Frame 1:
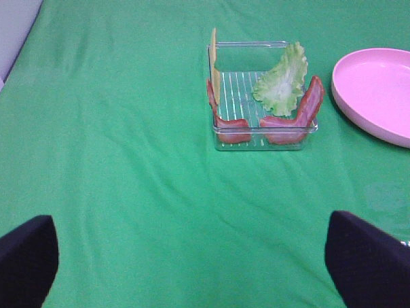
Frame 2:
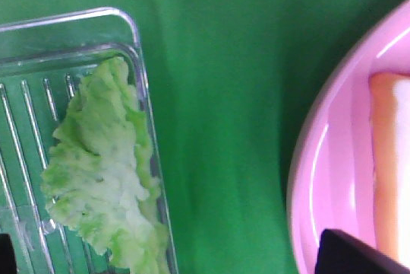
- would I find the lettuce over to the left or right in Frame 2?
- Left.
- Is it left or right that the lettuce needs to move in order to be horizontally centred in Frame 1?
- Left.
